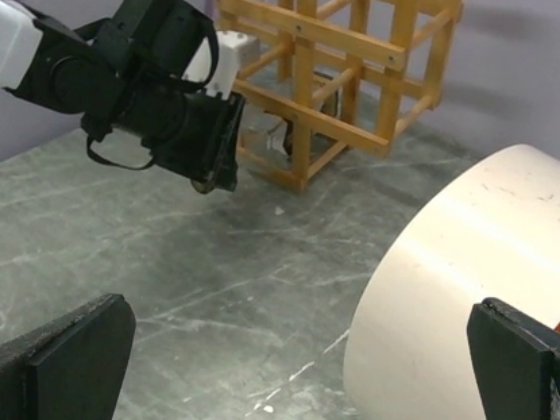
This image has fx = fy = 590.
(1) what depth is the surface at (x=301, y=285) at
Solution: roughly 62.3 cm
(2) Given the surface at (x=421, y=134) and the surface at (x=365, y=346), return the one closer to the camera.
Solution: the surface at (x=365, y=346)
(3) When you look at this picture and think about how far things are from the camera, which would you say is nearer, the surface at (x=548, y=369) or the surface at (x=105, y=143)?
Solution: the surface at (x=548, y=369)
(4) Is the surface at (x=406, y=401) in front of the surface at (x=297, y=258), as seen from the camera? Answer yes or no.
Solution: yes
(5) Find the real distance, not the image one, between the surface at (x=421, y=134) and the surface at (x=297, y=258).
Solution: roughly 29.0 cm
